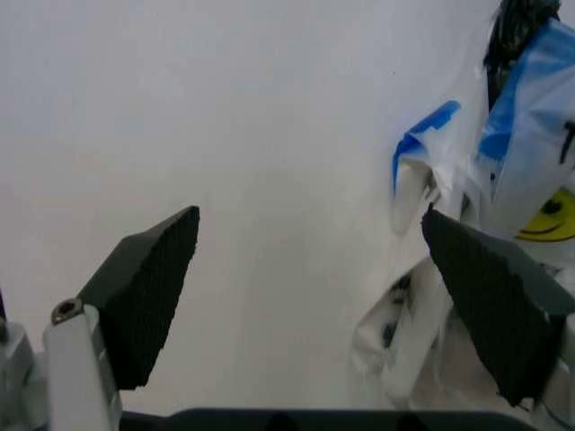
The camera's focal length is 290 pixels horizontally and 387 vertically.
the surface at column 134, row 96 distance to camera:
43.7 centimeters
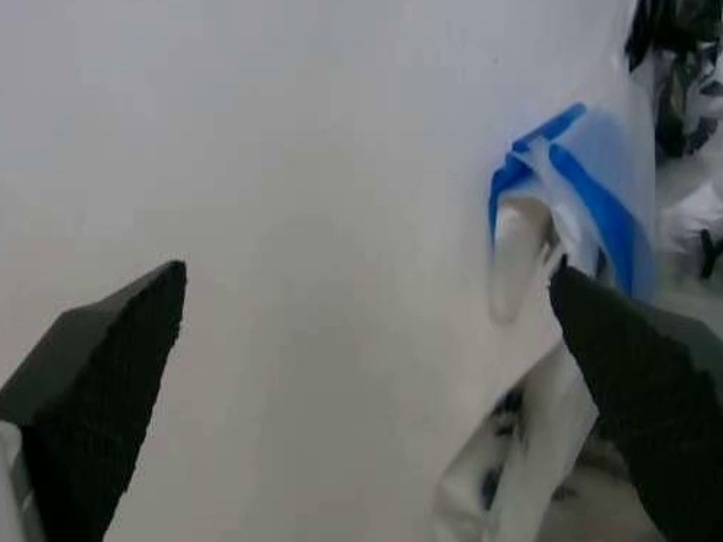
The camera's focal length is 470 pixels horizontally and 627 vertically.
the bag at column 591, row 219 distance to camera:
34.3 centimeters
